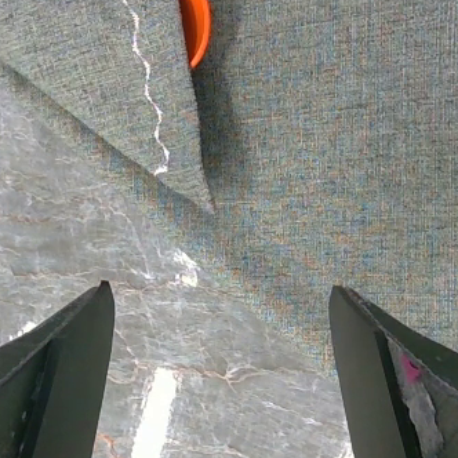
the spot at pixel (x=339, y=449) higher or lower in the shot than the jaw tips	Lower
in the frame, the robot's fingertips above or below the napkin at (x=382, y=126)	Below
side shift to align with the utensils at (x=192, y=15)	Left 1 cm
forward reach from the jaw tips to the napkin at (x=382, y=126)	9 cm
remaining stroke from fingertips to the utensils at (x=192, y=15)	12 cm
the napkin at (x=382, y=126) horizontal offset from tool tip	Right 7 cm
